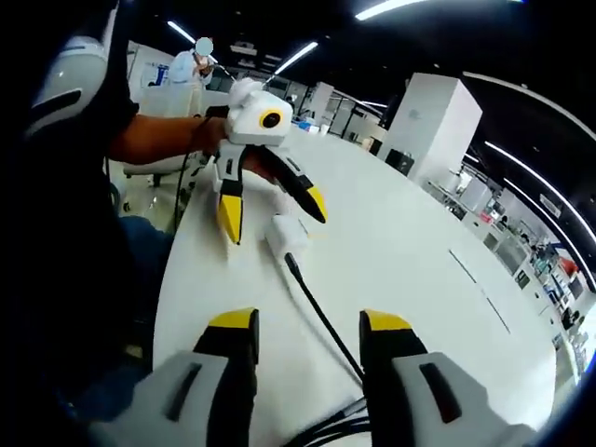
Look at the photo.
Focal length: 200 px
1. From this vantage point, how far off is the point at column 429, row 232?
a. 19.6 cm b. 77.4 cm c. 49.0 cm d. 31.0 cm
c. 49.0 cm
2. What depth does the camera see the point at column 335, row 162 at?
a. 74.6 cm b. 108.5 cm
a. 74.6 cm
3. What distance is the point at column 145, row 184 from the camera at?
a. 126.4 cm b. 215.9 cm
a. 126.4 cm
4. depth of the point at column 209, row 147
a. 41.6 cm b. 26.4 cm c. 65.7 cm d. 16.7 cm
b. 26.4 cm
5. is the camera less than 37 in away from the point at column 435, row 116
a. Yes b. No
b. No
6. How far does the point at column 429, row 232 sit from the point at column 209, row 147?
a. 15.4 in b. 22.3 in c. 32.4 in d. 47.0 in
b. 22.3 in
